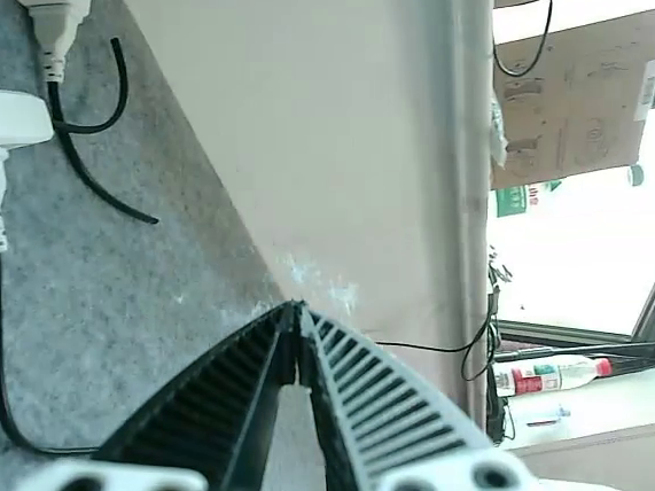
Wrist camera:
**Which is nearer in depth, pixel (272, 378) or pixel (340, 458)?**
Pixel (340, 458)

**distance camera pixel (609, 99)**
46.0 cm

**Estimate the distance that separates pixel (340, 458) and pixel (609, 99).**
47.6 cm

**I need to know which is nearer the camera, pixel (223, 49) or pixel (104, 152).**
Pixel (104, 152)

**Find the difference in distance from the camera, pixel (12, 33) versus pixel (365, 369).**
15.4 cm

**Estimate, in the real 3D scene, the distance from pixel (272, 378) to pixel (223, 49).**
37.9 cm

